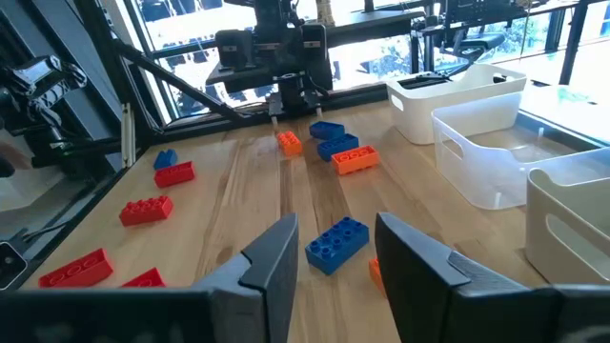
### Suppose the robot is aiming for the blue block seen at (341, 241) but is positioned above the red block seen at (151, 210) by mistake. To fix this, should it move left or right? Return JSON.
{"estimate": "right"}

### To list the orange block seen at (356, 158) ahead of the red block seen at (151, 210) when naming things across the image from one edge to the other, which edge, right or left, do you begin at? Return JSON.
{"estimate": "right"}

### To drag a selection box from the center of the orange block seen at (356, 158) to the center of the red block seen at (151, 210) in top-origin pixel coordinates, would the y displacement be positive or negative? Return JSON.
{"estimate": "positive"}

